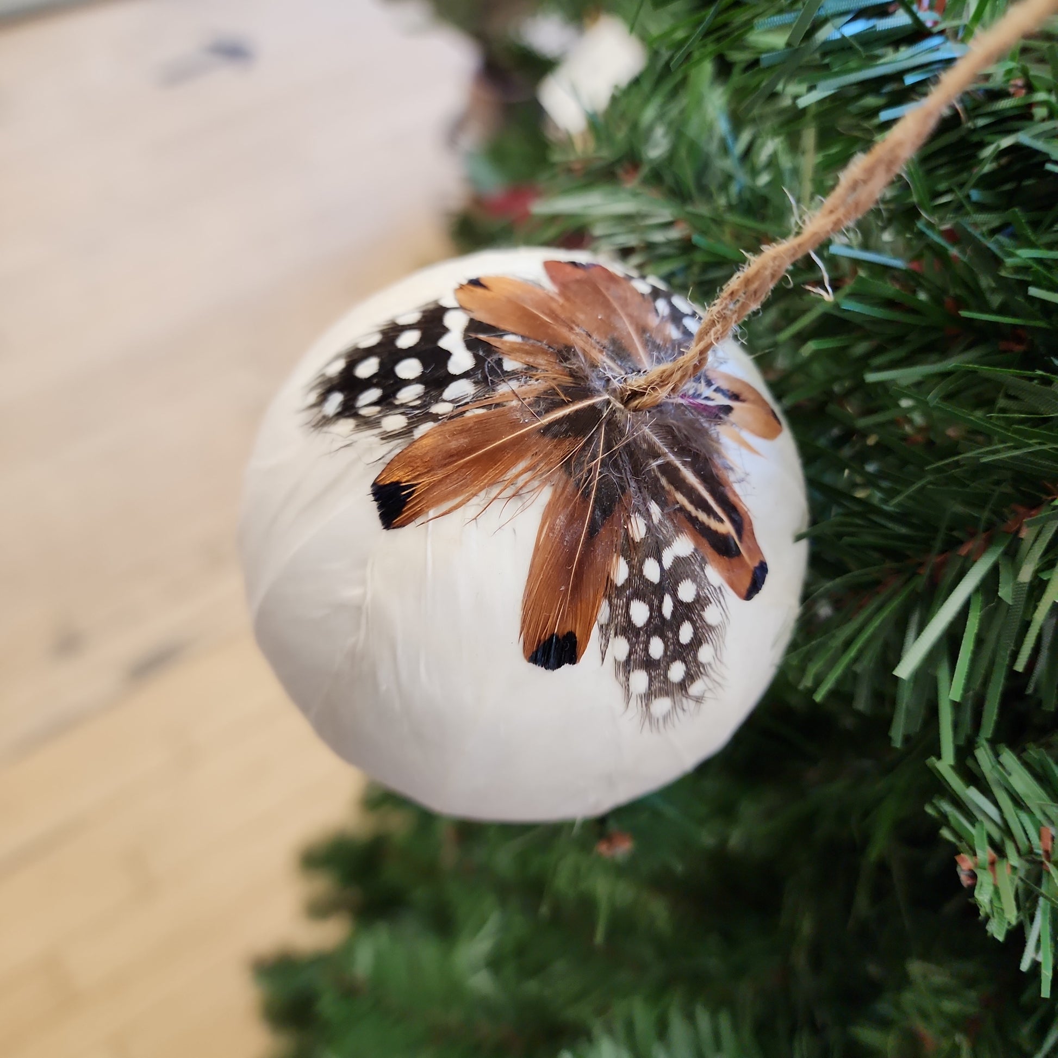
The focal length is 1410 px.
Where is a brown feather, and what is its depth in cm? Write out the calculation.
Position in the image: (469, 460)
Opposite edges: (375, 498), (589, 401)
Span in the image = √((589 - 375)² + (498 - 401)²) = 235 px
Real span ≈ 3.2 cm
Distance from the camera = focal length × real span / span in the image = 1410 × 3.2 / 235 = 19.2 cm
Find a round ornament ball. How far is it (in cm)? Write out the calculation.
Position in the image: (524, 536)
Opposite edges: (389, 291), (655, 786)
Span in the image = √((655 - 389)² + (786 - 291)²) = 562 px
Real span ≈ 7.9 cm
Distance from the camera = focal length × real span / span in the image = 1410 × 7.9 / 562 = 19.8 cm
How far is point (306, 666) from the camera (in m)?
0.207
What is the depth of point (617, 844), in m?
0.250
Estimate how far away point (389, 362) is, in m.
0.201
